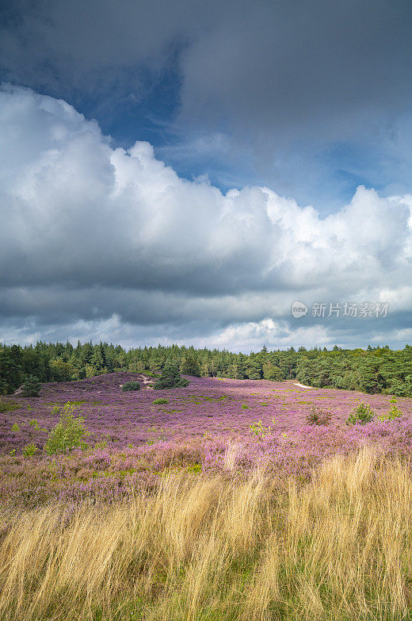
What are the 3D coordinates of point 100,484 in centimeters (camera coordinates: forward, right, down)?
(643, -226, 377)

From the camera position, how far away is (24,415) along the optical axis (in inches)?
857

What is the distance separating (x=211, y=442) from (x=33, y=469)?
19.4ft

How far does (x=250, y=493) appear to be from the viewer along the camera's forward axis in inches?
203

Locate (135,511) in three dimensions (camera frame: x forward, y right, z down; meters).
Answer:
(4.72, -1.11, 3.19)

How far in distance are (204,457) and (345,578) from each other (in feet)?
20.4

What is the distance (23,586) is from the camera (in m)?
3.25

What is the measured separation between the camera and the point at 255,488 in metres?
5.56

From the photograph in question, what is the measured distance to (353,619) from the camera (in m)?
2.88

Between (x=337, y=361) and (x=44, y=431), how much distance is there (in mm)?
77499

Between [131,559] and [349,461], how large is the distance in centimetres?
597

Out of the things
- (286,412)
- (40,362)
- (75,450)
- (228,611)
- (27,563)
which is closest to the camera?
(228,611)

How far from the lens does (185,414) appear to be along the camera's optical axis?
1004 inches

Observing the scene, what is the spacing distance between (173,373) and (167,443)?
1791 inches

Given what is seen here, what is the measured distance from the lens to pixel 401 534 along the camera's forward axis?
4092 mm

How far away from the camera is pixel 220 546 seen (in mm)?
4041

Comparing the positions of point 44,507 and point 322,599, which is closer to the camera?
point 322,599

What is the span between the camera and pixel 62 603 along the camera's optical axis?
124 inches

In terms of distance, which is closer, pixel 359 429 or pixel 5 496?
pixel 5 496

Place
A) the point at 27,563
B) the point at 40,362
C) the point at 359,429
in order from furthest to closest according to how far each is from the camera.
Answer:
1. the point at 40,362
2. the point at 359,429
3. the point at 27,563

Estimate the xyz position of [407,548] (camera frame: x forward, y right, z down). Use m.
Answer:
(3.86, 2.59, 3.08)

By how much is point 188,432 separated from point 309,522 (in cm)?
1254

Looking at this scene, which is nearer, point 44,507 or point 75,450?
point 44,507
